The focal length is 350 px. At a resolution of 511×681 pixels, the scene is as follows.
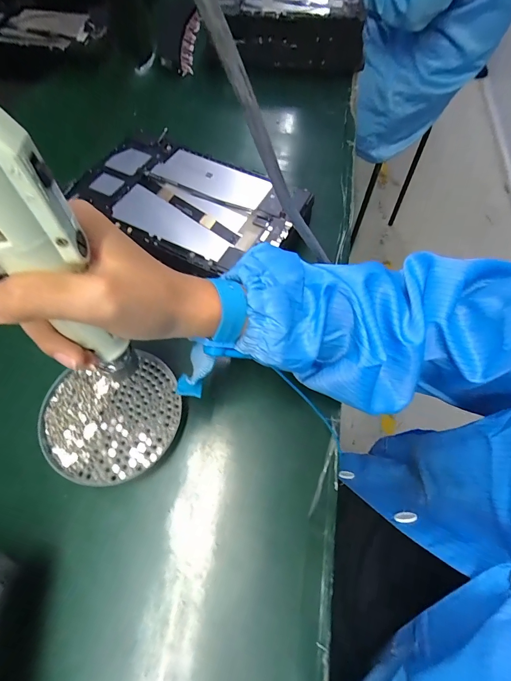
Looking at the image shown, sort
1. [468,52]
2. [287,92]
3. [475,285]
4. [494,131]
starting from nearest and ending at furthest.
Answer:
1. [475,285]
2. [287,92]
3. [468,52]
4. [494,131]

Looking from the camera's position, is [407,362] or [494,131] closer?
[407,362]

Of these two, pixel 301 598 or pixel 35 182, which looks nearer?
pixel 35 182

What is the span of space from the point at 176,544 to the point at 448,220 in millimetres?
1552

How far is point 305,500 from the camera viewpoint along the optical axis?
0.957 ft

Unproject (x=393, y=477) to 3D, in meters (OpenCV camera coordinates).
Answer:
(0.162, 0.161, 0.416)

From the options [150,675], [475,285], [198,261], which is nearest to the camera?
[150,675]

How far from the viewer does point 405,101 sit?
2.803 ft

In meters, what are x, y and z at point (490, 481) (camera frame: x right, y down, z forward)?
(0.165, 0.099, 0.248)

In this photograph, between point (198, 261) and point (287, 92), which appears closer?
point (198, 261)

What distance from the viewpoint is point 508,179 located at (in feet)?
4.379

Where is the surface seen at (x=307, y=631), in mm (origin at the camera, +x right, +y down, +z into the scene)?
(37, 206, 251)

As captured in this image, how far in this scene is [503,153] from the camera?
4.051 ft

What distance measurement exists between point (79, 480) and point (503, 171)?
5.349ft

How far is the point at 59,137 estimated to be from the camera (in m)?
0.667

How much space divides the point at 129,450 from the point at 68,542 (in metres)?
0.078

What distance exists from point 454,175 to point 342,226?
1.115 metres

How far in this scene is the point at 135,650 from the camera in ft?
0.809

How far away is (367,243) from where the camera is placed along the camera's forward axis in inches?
55.46

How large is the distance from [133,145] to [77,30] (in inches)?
15.08

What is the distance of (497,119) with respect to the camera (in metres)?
1.103

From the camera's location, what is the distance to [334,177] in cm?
46.1

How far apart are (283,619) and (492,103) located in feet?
4.437
